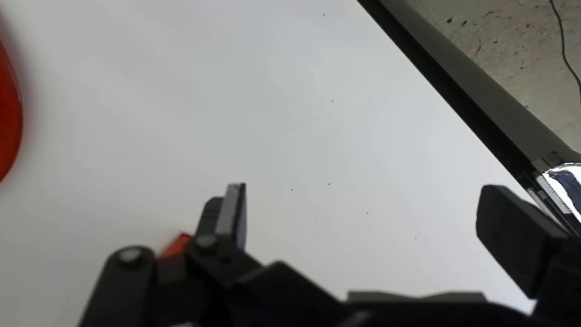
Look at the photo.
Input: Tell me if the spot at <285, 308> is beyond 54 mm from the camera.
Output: yes
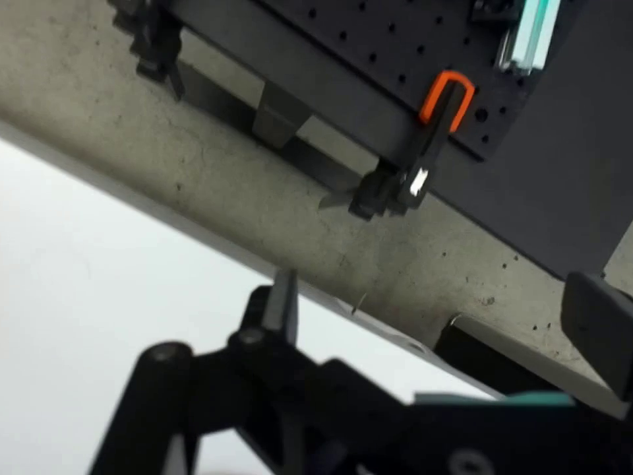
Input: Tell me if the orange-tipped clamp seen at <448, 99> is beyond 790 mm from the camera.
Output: no
